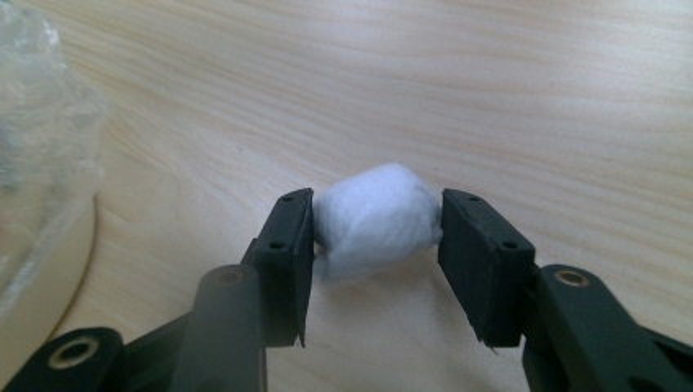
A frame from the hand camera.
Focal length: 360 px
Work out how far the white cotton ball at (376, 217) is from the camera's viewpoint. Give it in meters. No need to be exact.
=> The white cotton ball at (376, 217) lies at roughly 0.09 meters from the camera.
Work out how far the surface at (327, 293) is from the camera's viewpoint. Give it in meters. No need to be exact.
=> The surface at (327, 293) lies at roughly 0.12 meters from the camera.
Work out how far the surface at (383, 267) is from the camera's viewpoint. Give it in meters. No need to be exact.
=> The surface at (383, 267) lies at roughly 0.09 meters from the camera.
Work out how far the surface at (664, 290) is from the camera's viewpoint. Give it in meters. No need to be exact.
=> The surface at (664, 290) lies at roughly 0.11 meters from the camera.
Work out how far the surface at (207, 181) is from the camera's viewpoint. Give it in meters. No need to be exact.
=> The surface at (207, 181) lies at roughly 0.15 meters from the camera.
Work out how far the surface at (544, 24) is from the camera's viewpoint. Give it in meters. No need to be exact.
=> The surface at (544, 24) lies at roughly 0.17 meters from the camera.
